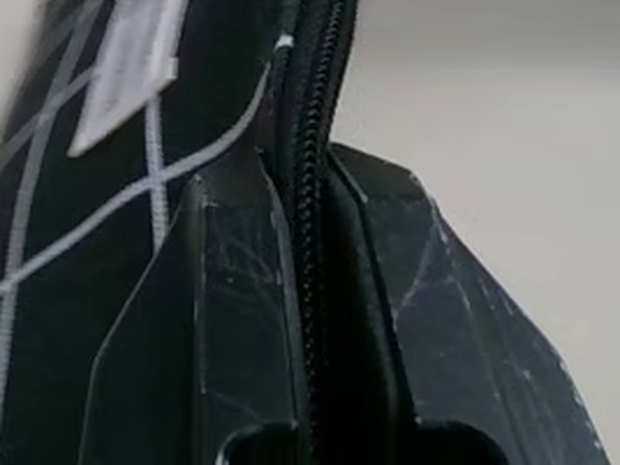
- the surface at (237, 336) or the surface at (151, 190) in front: The surface at (237, 336).
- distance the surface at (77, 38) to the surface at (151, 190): 9.0 cm.
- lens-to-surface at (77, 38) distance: 20.1 cm.
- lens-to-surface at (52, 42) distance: 22.3 cm.
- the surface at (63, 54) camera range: 20.4 cm.
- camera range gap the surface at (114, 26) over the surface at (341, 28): 7.7 cm.
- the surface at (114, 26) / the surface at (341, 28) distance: 9.0 cm.
